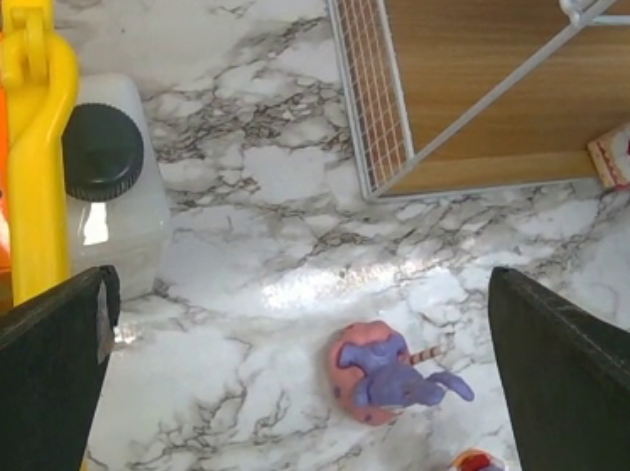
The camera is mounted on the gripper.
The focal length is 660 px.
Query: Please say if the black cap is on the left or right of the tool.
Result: To bring the tool in line with the black cap, nudge it left.
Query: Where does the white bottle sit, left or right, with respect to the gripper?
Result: To reach the white bottle, the hand has to go left.
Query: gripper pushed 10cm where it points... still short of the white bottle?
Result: No.
